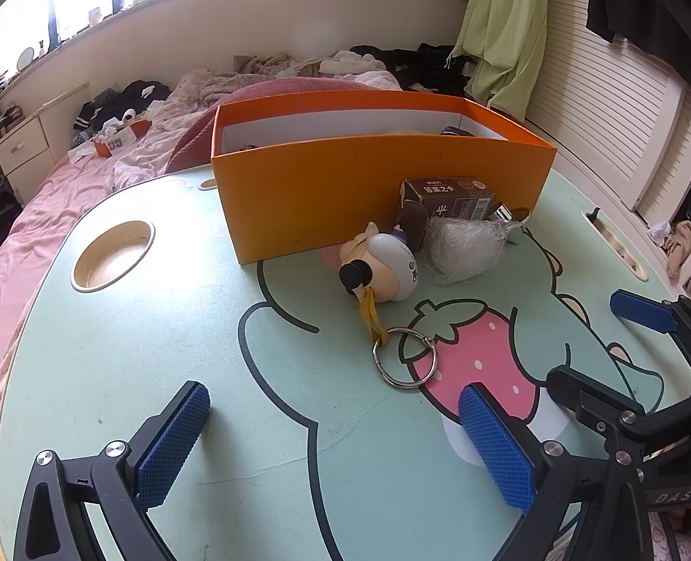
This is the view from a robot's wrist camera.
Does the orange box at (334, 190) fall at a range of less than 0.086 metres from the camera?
no

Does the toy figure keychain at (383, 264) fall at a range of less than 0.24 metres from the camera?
yes

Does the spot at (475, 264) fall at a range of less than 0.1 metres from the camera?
no

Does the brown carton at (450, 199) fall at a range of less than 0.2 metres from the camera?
yes

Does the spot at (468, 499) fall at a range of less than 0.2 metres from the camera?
yes

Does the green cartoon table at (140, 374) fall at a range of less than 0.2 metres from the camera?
yes

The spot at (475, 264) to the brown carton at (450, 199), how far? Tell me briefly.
distance from the spot at (475, 264) to the brown carton at (450, 199) is roughly 0.037 metres

